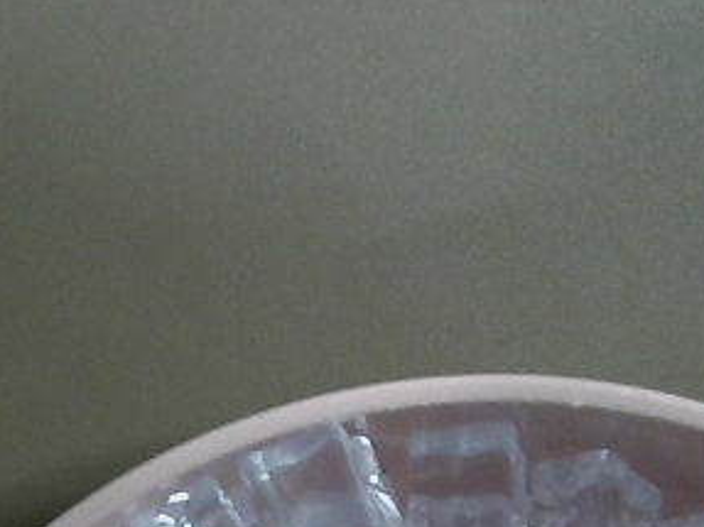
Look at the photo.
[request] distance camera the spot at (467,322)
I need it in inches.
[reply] around 10.0 inches
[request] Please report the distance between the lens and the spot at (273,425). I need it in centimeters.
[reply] around 15.4 centimeters
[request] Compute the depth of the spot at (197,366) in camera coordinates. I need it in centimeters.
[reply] around 24.9 centimeters
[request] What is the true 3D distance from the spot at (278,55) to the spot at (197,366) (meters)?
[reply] around 0.070 meters
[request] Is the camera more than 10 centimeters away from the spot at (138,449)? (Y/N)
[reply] Y
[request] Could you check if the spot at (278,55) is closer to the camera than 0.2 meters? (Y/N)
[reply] N
